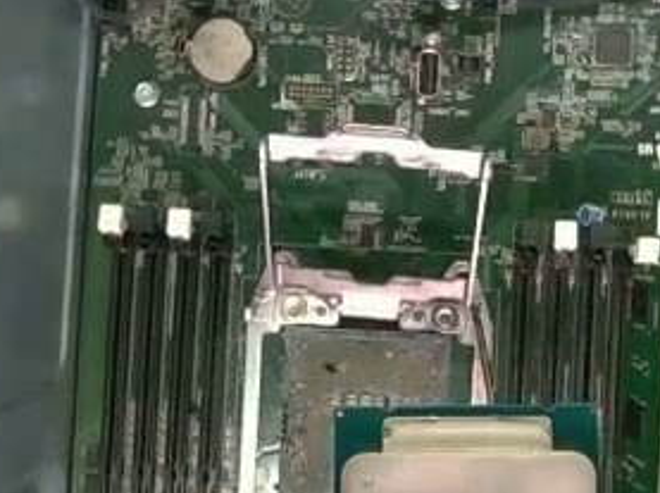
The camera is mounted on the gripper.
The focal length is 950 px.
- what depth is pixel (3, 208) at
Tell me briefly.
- The z-distance from the camera to pixel (3, 208) is 9.9 in.
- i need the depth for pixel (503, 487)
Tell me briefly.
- Looking through the camera, pixel (503, 487) is about 6.2 in away.
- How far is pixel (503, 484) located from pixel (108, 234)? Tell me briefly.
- The straight-line distance between pixel (503, 484) and pixel (108, 234) is 6.5 in.
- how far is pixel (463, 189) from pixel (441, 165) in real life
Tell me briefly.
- Straight-line distance, pixel (441, 165) to pixel (463, 189): 1.9 in.
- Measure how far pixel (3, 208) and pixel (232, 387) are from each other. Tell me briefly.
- In the real scene, pixel (3, 208) and pixel (232, 387) are separated by 3.5 in, point to point.
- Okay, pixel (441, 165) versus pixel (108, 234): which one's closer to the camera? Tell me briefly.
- Between pixel (441, 165) and pixel (108, 234), the one that comes first in depth is pixel (441, 165).
